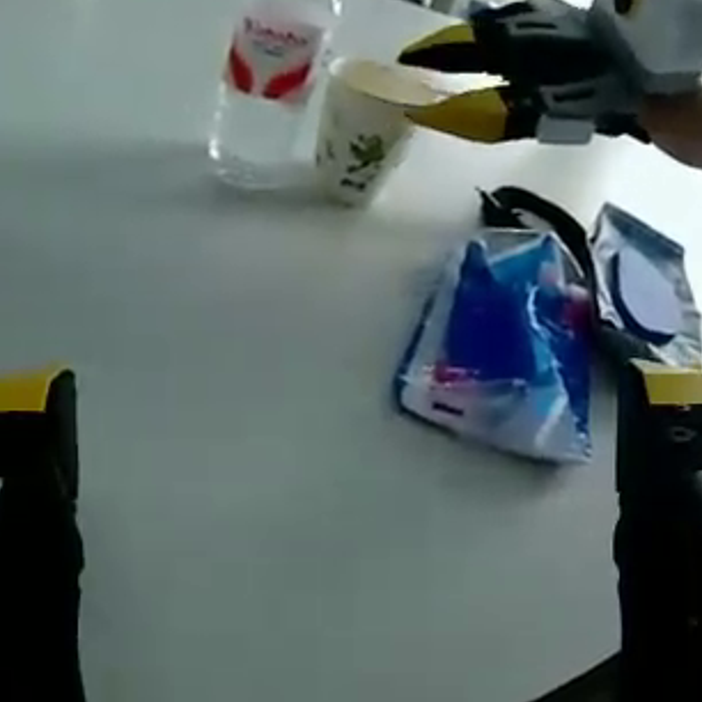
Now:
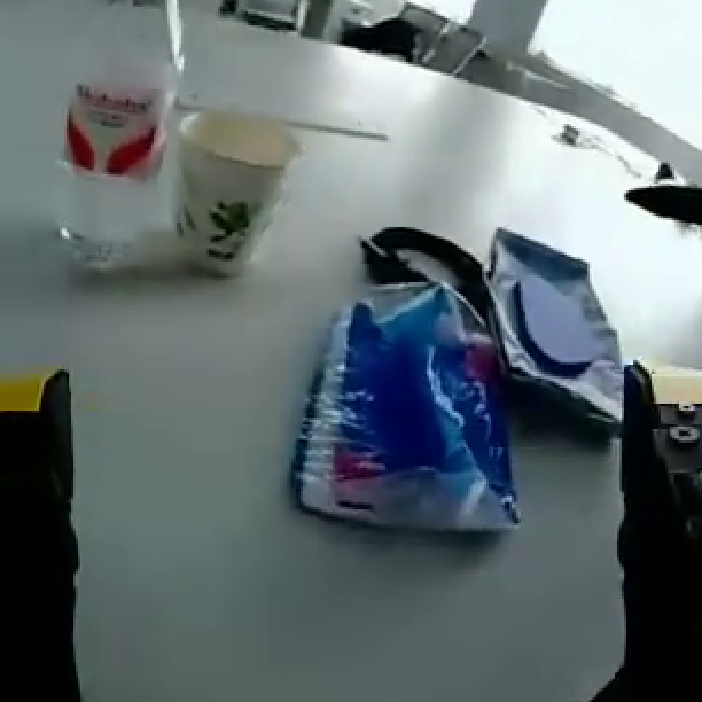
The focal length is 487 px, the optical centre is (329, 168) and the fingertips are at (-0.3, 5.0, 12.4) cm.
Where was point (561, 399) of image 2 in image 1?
[643, 357]
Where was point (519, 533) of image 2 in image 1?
[590, 464]
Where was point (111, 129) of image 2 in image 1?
[272, 58]
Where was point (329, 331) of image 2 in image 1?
[443, 265]
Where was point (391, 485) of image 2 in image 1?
[482, 393]
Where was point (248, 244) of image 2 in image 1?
[379, 178]
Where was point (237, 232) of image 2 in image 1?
[372, 164]
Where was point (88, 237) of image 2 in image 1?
[235, 157]
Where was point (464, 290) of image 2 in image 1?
[569, 244]
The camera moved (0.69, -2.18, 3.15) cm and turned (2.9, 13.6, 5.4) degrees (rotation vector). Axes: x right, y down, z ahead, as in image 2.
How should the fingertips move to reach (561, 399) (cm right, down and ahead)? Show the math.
Match in image 1: (643, 357)
Lens distortion: too large to triangulate
Depth ≈ 23.5 cm
Right of the camera ≈ 13.4 cm
Down from the camera ≈ 13.3 cm
Offset = (right, down, depth) − fingertips = (13.4, 13.3, 23.5) − (-0.3, 5.0, 12.4) = (13.7, 8.3, 11.1) cm
Between the fingers? no
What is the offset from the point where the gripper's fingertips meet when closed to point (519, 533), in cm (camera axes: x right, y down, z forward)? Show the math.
Match in image 1: (590, 464)
Lens distortion: too large to triangulate
Depth ≈ 16.7 cm
Right of the camera ≈ 8.9 cm
Down from the camera ≈ 17.1 cm
Offset = (right, down, depth) − fingertips = (8.9, 17.1, 16.7) − (-0.3, 5.0, 12.4) = (9.2, 12.1, 4.3) cm
Between the fingers? no
